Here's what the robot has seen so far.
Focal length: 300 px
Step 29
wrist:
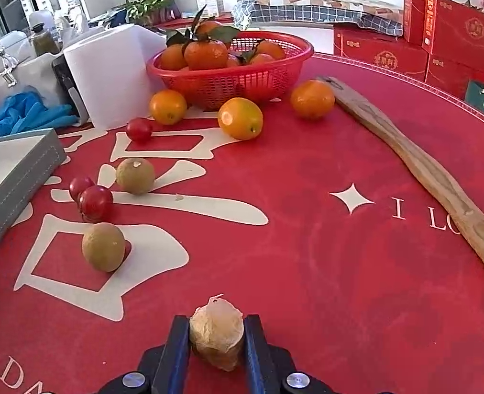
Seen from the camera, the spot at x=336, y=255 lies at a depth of 15.0 cm.
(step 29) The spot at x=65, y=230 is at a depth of 18.2 cm.
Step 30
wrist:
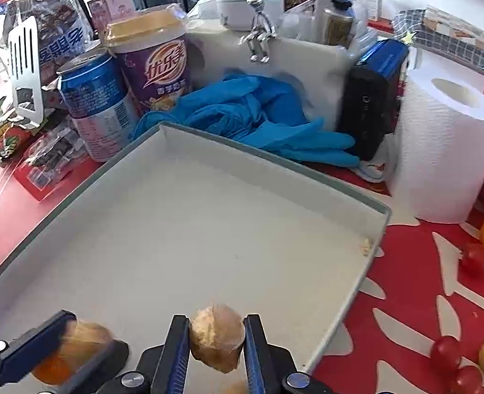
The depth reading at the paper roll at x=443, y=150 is 16.4 cm.
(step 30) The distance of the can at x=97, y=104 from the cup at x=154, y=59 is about 6.6 cm.
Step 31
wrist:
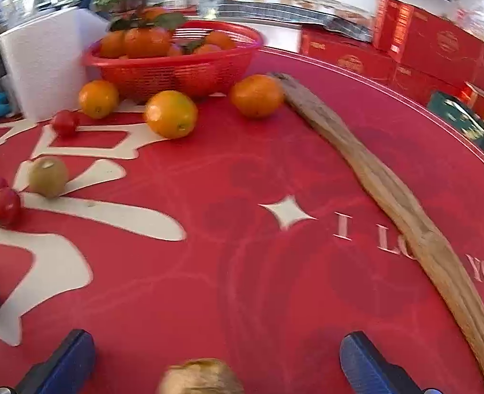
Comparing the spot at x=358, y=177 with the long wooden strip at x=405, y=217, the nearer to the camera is the long wooden strip at x=405, y=217.
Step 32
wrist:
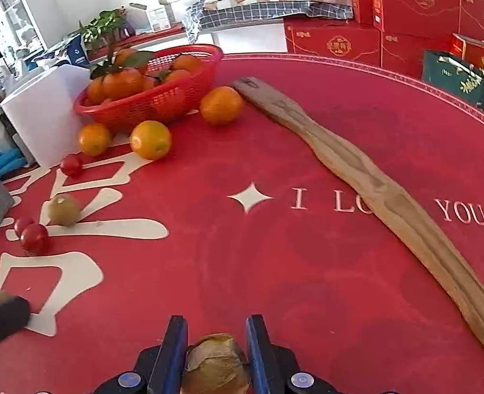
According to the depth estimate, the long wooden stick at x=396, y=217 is 15.3 cm from the camera.
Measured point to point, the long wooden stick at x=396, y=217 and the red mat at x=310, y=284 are 6.5 cm apart.
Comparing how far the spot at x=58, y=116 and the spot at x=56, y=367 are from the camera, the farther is the spot at x=58, y=116.
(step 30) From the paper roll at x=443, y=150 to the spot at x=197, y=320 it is 18.3 cm.
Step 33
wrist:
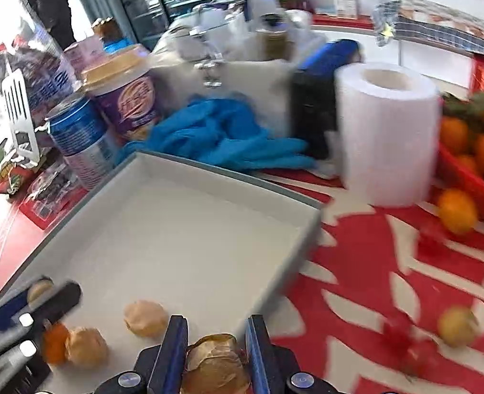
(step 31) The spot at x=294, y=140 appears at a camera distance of 21.3 cm.
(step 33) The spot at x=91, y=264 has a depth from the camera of 24.0 cm.
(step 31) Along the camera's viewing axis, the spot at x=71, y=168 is 17.8 cm out.
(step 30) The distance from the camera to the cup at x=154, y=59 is 24.3 cm.
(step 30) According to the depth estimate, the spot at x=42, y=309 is 17.0 cm from the camera.
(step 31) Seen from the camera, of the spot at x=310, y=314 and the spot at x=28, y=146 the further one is the spot at x=28, y=146.
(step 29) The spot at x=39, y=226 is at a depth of 19.0 cm.
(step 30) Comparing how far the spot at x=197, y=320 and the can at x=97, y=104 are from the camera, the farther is the can at x=97, y=104.
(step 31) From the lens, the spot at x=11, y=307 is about 10.4 cm away.
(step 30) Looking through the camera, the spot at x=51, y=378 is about 11.8 cm away.
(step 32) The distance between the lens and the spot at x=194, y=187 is 21.0 cm.
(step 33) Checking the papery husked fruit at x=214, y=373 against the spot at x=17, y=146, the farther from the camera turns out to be the spot at x=17, y=146.
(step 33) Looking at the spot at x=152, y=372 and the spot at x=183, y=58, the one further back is the spot at x=183, y=58.
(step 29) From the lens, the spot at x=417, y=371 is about 9.9 cm away.
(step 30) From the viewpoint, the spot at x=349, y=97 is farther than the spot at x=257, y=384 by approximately 15.4 cm.
